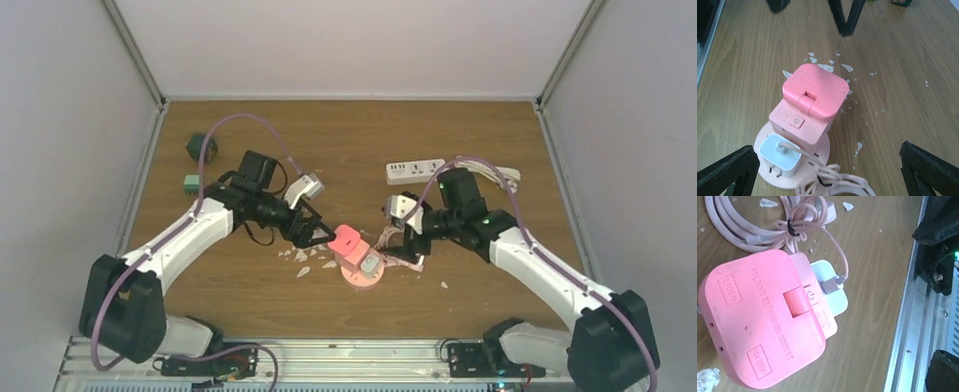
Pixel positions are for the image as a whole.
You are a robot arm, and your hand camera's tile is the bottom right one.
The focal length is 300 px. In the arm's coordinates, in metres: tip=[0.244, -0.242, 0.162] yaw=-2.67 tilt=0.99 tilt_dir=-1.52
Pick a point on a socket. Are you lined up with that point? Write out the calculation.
Socket: at (765, 325)
Where the gripper would land if lowered straight down: (735, 379)
Offset right in the picture ~ 0.014 m
Offset up in the picture ~ 0.025 m
Picture right, in the arm's axes = (cos(yaw), sin(yaw)) = (cos(-2.67), sin(-2.67)) = (-0.891, -0.454)
Picture up, in the arm's axes = (-sin(yaw), cos(yaw)) = (0.454, -0.891)
Move = offset right * picture right + offset up * picture up = 0.014 * (-0.891, -0.454) + 0.025 * (0.454, -0.891) = (-0.001, -0.029) m
Goal = tip + move = (0.244, -0.242) + (-0.001, -0.029) = (0.243, -0.271) m
Length of the move = sqrt((-0.001)**2 + (-0.029)**2) = 0.029 m
Lined up (within 0.02 m)? 0.029 >= 0.02, so no
